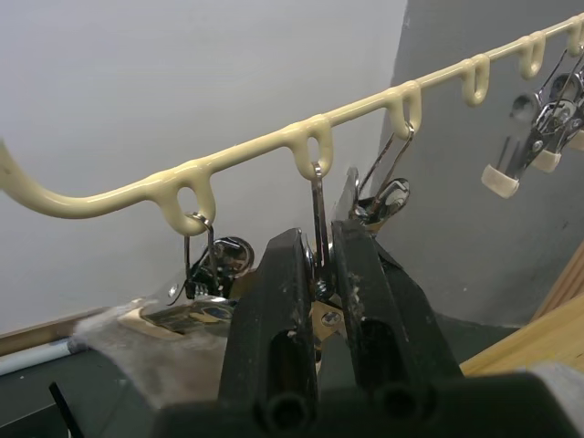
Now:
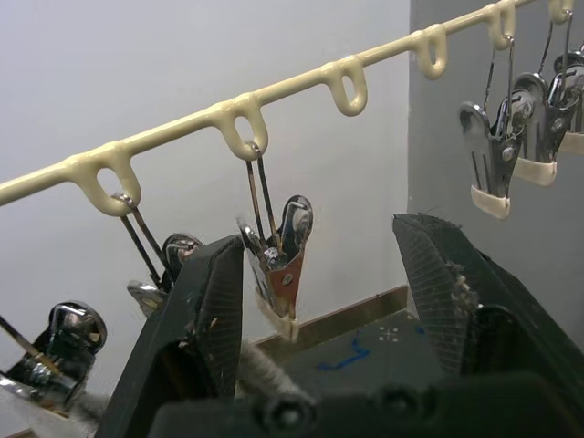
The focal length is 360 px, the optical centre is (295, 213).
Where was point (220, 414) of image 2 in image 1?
on the gripper
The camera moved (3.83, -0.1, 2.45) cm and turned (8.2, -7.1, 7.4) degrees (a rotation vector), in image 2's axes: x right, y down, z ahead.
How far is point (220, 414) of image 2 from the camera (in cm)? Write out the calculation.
Match in image 1: it moves with the camera, so can't triangulate
Estimated depth ≈ 5.5 cm
